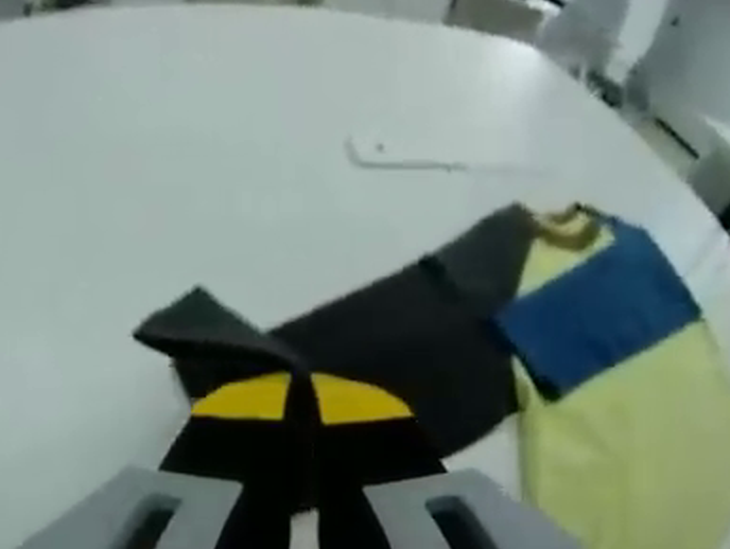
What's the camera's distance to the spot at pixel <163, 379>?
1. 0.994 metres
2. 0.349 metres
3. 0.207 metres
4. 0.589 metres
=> 3
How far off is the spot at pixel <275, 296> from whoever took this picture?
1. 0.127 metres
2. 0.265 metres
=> 2
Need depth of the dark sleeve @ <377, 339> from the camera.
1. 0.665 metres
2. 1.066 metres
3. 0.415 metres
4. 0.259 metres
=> 4
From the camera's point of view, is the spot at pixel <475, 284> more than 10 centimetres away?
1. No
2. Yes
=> 2
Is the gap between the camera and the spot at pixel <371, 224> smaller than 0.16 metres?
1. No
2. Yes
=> 1
